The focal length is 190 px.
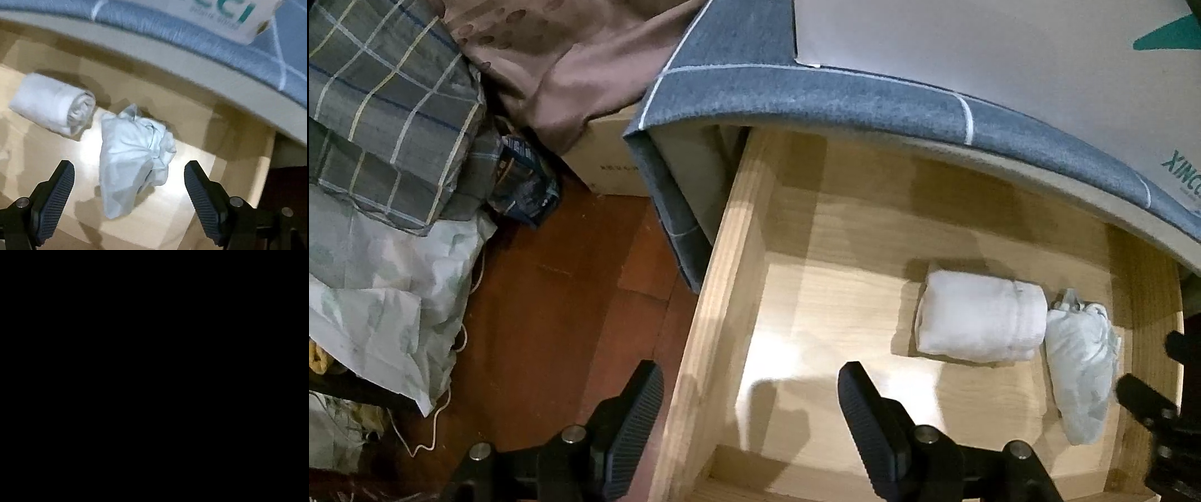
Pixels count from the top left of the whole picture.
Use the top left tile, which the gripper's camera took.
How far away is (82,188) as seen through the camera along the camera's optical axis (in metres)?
0.212

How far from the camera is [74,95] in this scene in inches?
7.41

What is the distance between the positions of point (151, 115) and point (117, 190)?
0.106 meters

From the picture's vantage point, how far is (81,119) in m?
0.199

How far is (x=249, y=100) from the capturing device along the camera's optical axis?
113 millimetres

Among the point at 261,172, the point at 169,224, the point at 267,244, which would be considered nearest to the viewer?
the point at 267,244

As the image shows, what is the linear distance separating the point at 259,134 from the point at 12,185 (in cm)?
31.0

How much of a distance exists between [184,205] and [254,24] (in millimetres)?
209

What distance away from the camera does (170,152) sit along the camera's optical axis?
21.1cm

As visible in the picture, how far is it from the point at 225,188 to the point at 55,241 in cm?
21.3

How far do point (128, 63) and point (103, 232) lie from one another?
0.223 metres

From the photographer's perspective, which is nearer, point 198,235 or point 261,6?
point 261,6

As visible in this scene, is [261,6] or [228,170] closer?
[261,6]

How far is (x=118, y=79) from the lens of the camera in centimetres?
24.7

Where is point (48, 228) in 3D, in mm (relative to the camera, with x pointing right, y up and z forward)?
(-44, -46, 66)

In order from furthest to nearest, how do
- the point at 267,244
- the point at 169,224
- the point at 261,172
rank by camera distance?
the point at 169,224, the point at 261,172, the point at 267,244

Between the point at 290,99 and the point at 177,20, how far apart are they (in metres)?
0.100

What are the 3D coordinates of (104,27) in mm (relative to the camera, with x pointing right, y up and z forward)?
(-29, 60, 104)

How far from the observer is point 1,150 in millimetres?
200

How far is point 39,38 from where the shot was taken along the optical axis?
0.789 ft

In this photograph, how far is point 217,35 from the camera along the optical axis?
0.365 ft

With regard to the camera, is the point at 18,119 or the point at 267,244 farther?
the point at 18,119

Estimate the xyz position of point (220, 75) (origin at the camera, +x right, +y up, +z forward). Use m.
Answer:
(0.042, 0.030, 0.112)
